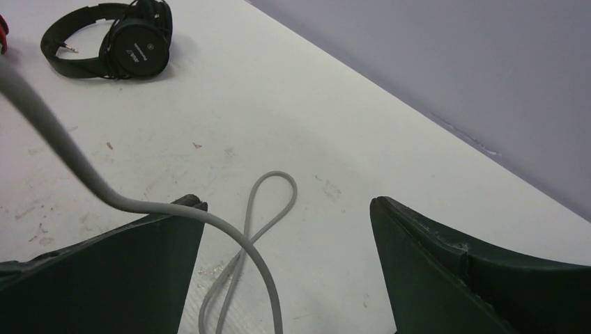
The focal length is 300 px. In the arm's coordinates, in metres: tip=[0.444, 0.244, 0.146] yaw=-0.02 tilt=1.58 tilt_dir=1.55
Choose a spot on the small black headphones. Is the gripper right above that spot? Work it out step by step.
Small black headphones: at (134, 55)
Going straight down, the gripper lands at: (265, 293)
Error right in the picture ≈ -0.181 m
Error up in the picture ≈ 0.264 m
Picture right, in the arm's axes = (cos(yaw), sin(yaw)) = (cos(-0.02), sin(-0.02)) = (1.000, -0.020)
Picture up, in the arm's axes = (-sin(yaw), cos(yaw)) = (0.020, 1.000)
Move = error right * picture right + error up * picture up = -0.181 * (1.000, -0.020) + 0.264 * (0.020, 1.000) = (-0.176, 0.268) m
New position = tip + move = (0.444, 0.244) + (-0.176, 0.268) = (0.268, 0.512) m
Length of the move = sqrt((-0.176)^2 + 0.268^2) = 0.321 m
Lined up (within 0.02 m)? 0.321 >= 0.02, so no
